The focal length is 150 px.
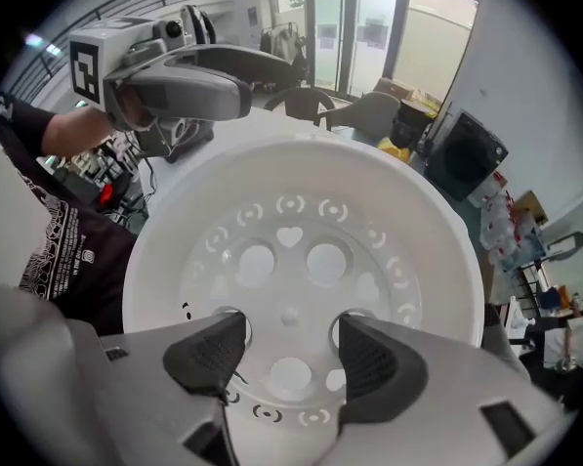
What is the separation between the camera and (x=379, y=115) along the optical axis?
724 millimetres

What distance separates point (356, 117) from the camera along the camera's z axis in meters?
0.82

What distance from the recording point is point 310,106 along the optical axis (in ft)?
3.45

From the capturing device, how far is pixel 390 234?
26.4 cm

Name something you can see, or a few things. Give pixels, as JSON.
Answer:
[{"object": "tray", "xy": [288, 233]}]

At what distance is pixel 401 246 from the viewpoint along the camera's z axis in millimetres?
257
